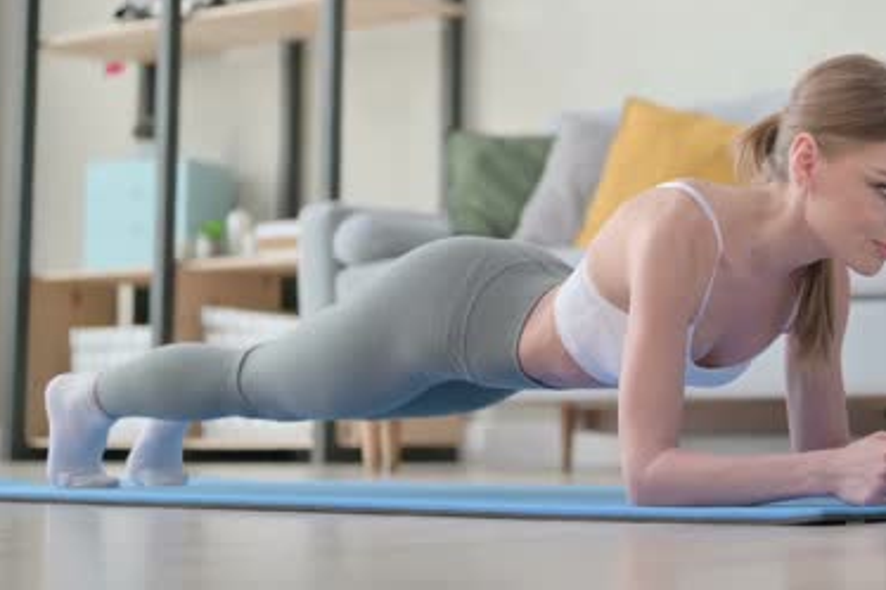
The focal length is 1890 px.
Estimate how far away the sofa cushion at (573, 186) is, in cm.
446.5
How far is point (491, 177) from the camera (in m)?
4.617
